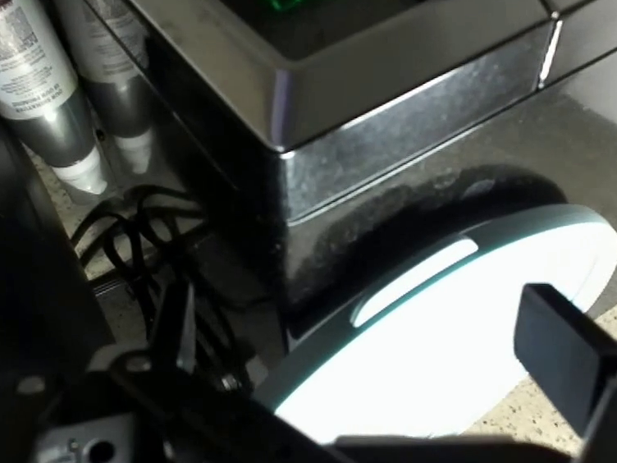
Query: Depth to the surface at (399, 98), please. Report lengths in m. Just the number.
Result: 0.152
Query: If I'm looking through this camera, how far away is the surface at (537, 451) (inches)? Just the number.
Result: 3.9
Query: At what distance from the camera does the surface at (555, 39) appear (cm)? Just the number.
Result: 17.6
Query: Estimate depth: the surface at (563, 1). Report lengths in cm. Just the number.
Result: 17.2
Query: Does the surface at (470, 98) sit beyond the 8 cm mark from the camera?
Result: yes
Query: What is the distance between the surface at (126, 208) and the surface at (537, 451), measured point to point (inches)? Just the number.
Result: 16.2
